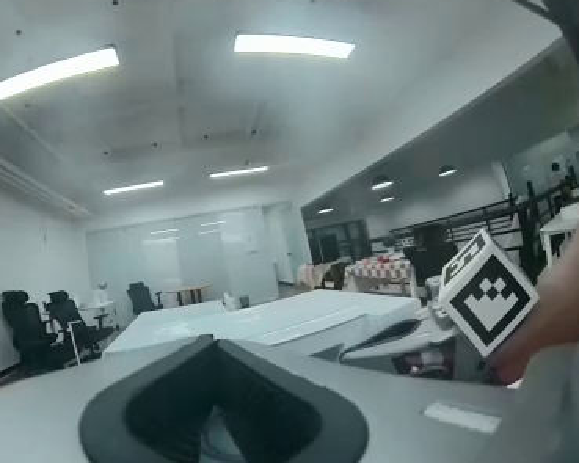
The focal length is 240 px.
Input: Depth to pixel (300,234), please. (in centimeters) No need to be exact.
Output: I'd say 657 centimeters.
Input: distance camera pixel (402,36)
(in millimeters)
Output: Close to 2729 millimeters.
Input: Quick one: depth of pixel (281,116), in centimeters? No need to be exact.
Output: Estimated at 458 centimeters.
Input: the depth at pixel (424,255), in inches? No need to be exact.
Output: Its depth is about 78 inches.
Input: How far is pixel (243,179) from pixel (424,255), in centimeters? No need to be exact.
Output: About 494 centimeters apart.
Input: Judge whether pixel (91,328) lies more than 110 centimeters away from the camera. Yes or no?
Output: Yes.
